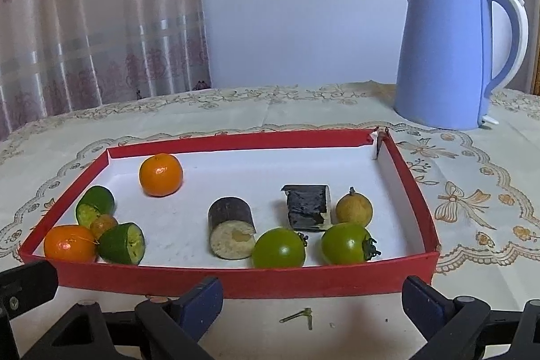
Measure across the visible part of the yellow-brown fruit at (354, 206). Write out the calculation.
Physical span ≈ 2.8 cm
Edges: (336, 204), (373, 209)
Span in pixels = sqrt((373 - 336)^2 + (209 - 204)^2) = 37 px
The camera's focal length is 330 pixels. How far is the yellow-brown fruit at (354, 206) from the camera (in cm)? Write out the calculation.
Depth = focal length * physical span / span in pixels = 330 * 2.8 / 37 = 25.0 cm
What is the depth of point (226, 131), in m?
0.447
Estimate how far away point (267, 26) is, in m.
1.108
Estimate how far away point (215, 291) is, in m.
0.121
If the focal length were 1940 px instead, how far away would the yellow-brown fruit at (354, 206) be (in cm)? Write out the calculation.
Depth = focal length * physical span / span in pixels = 1940 * 2.8 / 37 = 146.8 cm
